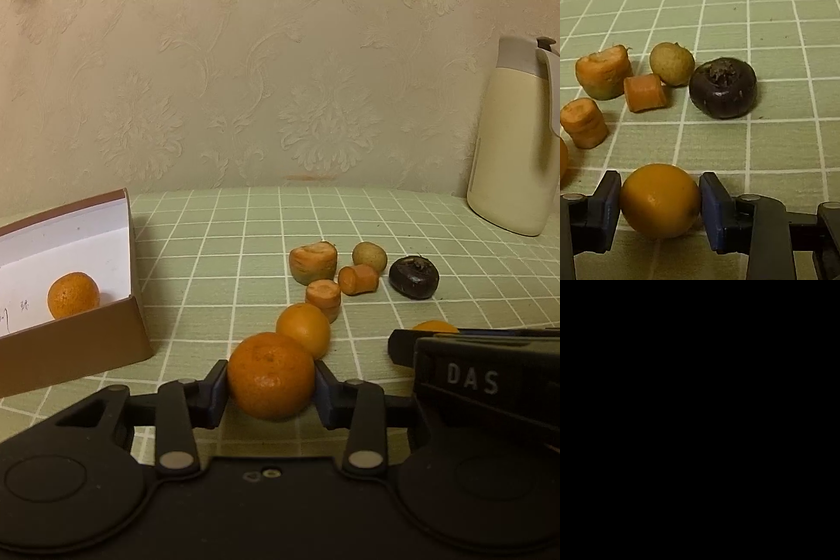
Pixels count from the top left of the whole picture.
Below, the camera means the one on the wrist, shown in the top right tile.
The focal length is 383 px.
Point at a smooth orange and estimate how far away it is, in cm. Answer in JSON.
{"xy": [660, 198], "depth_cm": 12.7}
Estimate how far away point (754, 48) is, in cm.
25.9
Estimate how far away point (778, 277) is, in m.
0.061
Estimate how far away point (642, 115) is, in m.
0.229
